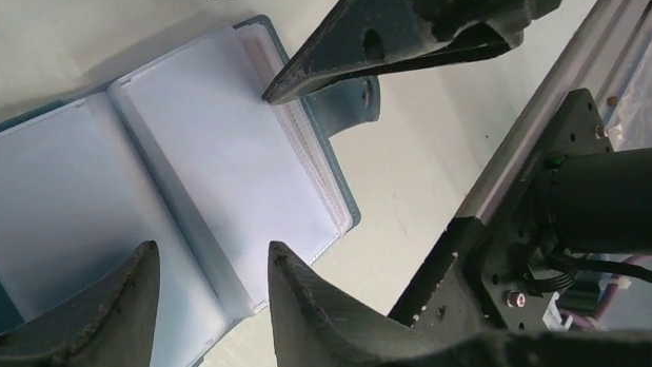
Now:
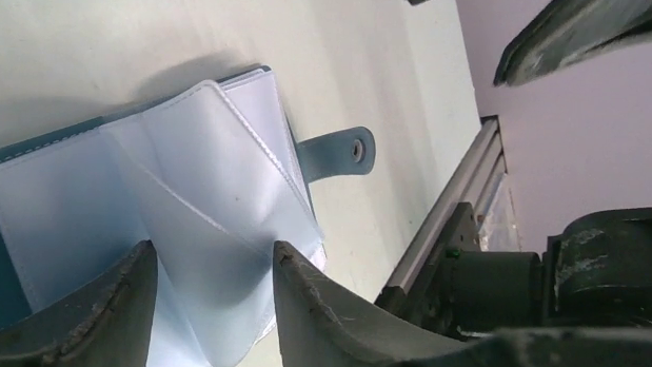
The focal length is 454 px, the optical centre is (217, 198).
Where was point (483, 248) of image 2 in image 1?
[616, 140]
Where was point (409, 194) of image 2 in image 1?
[482, 103]
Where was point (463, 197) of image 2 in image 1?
[580, 81]
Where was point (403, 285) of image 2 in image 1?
[481, 213]
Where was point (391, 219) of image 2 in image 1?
[455, 142]
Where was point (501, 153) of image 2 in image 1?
out of view
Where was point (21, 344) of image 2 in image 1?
on the gripper
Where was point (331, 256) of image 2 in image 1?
[364, 208]
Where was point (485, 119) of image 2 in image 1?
out of view
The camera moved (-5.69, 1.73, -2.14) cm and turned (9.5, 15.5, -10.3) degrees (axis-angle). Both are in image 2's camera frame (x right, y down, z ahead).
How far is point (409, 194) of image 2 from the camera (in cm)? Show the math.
In image 1: (482, 103)
Lens distortion: small
Without the rotation = (482, 103) rotated by (-9.5, -15.5, 10.3) degrees = (339, 218)
Shift in x = 339 - 409 = -70 px
Pixels from centre = 339 - 217 = 122 px
Depth = (focal length * move right - pixels from centre * move ahead) / shift = (454 * (-5.69) - 122 * (-2.14)) / (-70) = (-2583.26 - (-261.08)) / (-70) = -2322.18 / (-70) = 33.2 cm
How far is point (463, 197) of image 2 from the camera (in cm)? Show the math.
In image 1: (580, 81)
Lens distortion: small
Without the rotation = (580, 81) rotated by (-9.5, -15.5, 10.3) degrees = (413, 216)
Shift in x = 413 - 463 = -50 px
Pixels from centre = 413 - 217 = 196 px
Depth = (focal length * move right - pixels from centre * move ahead) / shift = (454 * (-5.69) - 196 * (-2.14)) / (-50) = (-2583.26 - (-419.44)) / (-50) = -2163.82 / (-50) = 43.3 cm
